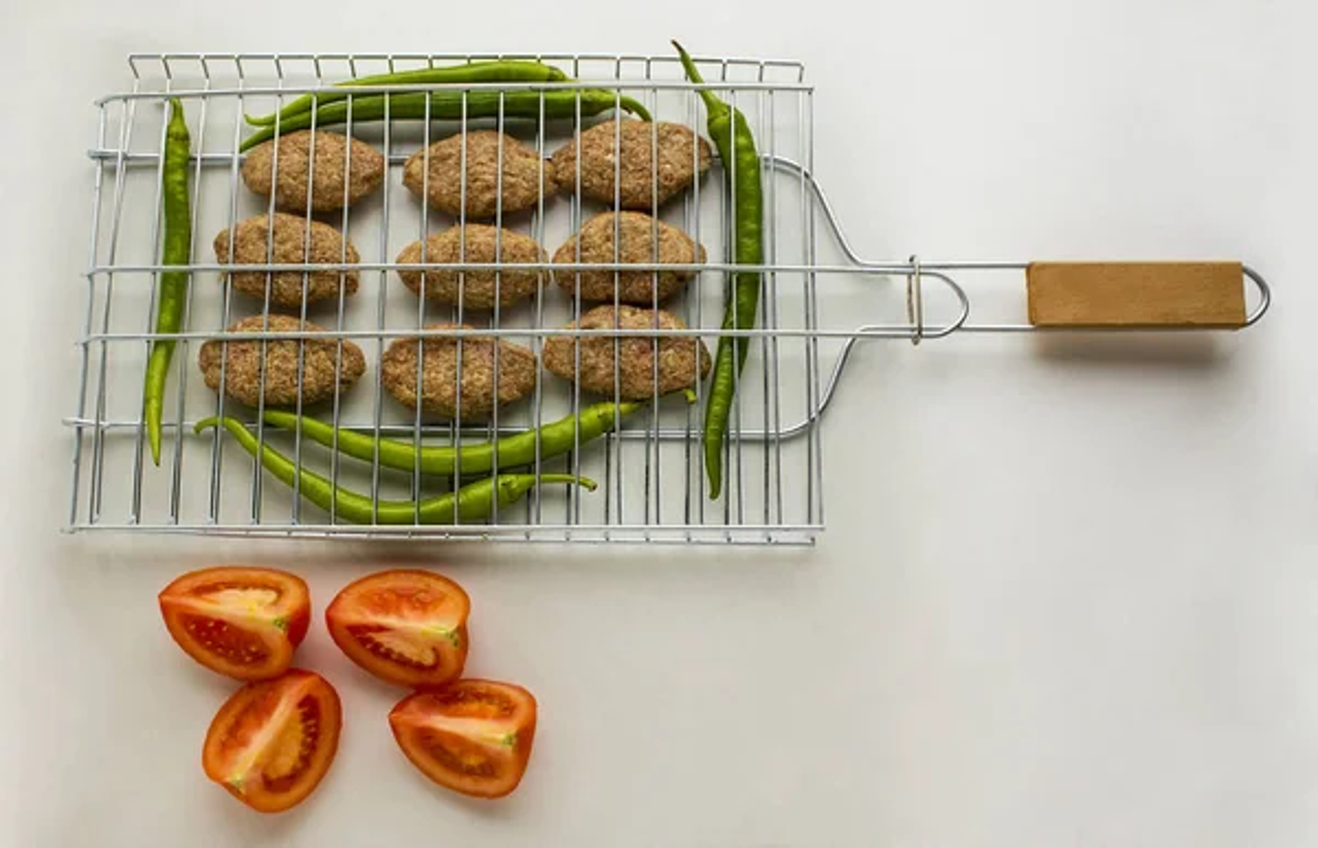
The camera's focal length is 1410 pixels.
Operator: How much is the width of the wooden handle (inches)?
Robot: Somewhere near 1.2 inches.
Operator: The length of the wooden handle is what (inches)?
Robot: around 4.0 inches
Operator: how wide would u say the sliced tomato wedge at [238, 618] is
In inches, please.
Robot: Close to 2.0 inches.
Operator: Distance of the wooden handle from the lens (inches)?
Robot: Depth: 25.7 inches.
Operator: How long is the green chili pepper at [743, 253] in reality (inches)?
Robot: Maybe 8.3 inches.
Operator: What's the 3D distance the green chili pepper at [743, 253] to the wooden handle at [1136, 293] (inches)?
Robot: That's roughly 7.2 inches.
